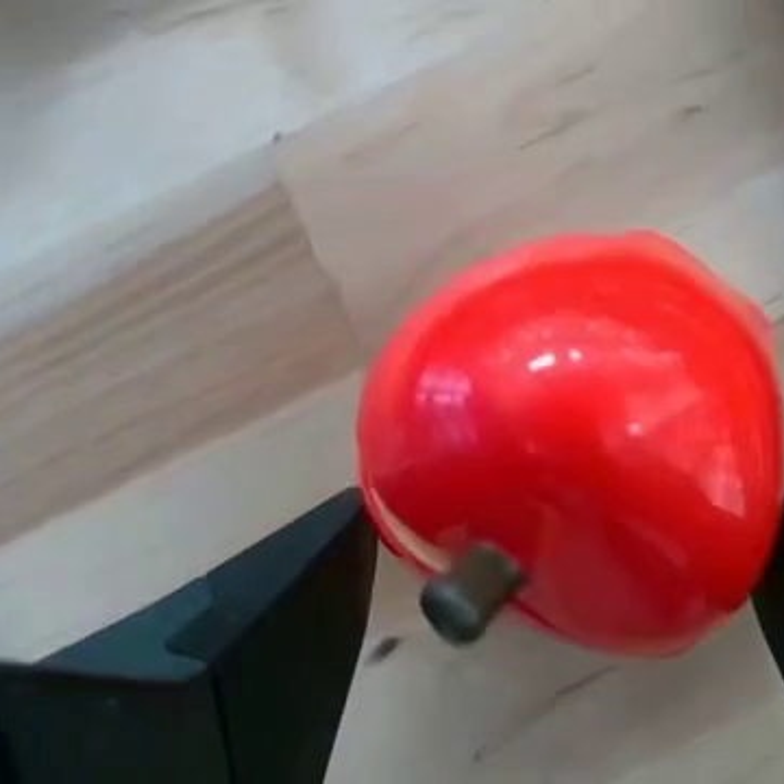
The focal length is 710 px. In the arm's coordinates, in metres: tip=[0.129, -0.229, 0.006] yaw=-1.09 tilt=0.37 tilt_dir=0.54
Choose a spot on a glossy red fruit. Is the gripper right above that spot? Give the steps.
Glossy red fruit: at (576, 443)
Spot straight below the gripper: (567, 517)
Error right in the picture ≈ -0.001 m
Error up in the picture ≈ 0.013 m
Picture right, in the arm's axes = (cos(yaw), sin(yaw)) = (cos(-1.09), sin(-1.09)) = (0.462, -0.887)
Picture up, in the arm's axes = (-sin(yaw), cos(yaw)) = (0.887, 0.462)
Move = error right × picture right + error up × picture up = -0.001 × (0.462, -0.887) + 0.013 × (0.887, 0.462) = (0.011, 0.007) m
Target = tip + move = (0.129, -0.229) + (0.011, 0.007) = (0.140, -0.222) m
Length of the move = √(0.011² + 0.007²) = 0.013 m
Lined up (within 0.02 m)? 0.013 < 0.02, so yes
